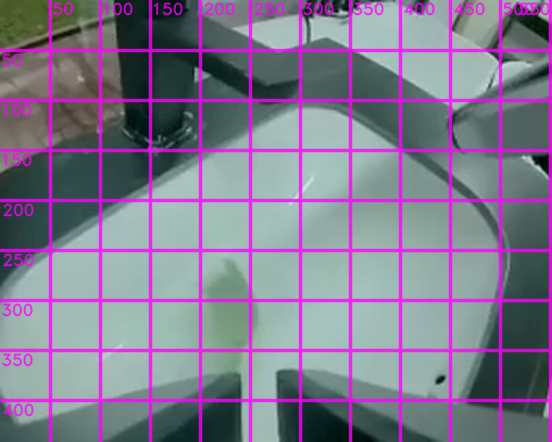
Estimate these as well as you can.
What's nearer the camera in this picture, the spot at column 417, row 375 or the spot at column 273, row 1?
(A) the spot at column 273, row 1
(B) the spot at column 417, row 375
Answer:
B
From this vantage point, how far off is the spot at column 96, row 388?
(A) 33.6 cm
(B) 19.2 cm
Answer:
B
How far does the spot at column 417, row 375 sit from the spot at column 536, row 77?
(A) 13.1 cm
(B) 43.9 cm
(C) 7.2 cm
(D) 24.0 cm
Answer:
D
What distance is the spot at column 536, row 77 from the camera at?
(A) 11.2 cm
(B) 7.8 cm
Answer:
A
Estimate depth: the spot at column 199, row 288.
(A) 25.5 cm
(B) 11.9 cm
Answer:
A
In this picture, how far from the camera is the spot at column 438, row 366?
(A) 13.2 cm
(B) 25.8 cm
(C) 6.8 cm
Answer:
B
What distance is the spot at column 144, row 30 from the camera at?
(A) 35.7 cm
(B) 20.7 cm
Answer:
B
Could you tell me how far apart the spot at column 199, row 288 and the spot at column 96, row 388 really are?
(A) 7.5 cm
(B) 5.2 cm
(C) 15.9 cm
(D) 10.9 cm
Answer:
D
